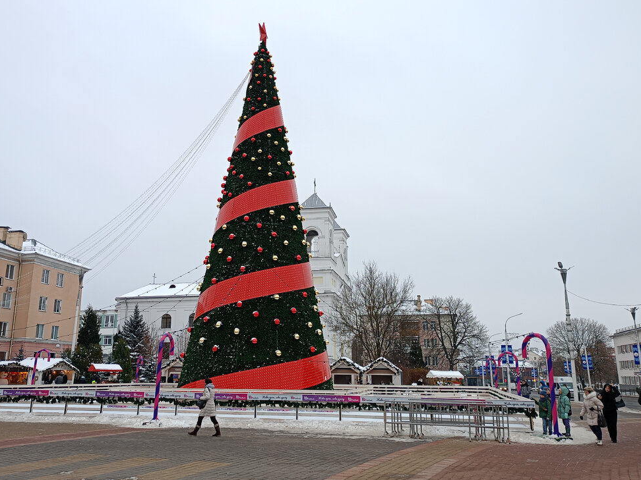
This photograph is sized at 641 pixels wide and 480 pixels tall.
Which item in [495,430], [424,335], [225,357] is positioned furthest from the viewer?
[424,335]

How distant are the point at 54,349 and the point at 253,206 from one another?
38.3 m

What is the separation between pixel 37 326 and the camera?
45.8 m

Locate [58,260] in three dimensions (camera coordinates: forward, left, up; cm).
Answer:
(4828, 2501, -195)

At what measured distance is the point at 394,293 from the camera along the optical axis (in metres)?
46.5

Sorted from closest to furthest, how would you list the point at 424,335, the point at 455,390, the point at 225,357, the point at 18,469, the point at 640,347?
the point at 18,469 → the point at 225,357 → the point at 455,390 → the point at 640,347 → the point at 424,335

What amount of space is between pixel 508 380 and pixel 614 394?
82.3ft

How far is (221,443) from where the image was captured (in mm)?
11803

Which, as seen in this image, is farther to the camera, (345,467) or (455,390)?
(455,390)

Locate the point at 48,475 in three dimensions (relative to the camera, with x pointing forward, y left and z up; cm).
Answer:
(786, 420, -364)

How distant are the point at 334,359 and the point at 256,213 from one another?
34.3m

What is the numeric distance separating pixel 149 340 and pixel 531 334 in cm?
5627

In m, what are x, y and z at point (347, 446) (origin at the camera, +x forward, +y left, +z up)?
(11.60, -0.58, -4.58)

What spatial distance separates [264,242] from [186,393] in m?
5.51

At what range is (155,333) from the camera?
68.2m

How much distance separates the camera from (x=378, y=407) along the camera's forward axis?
16.7 meters

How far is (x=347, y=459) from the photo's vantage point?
31.7 feet

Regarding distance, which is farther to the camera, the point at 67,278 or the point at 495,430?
the point at 67,278

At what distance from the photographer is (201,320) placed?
696 inches

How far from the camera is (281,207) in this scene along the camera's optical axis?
18593 mm

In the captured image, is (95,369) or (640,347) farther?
(640,347)

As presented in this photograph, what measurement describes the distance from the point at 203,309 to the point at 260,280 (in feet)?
7.66

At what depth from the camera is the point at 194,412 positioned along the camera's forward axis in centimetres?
1777
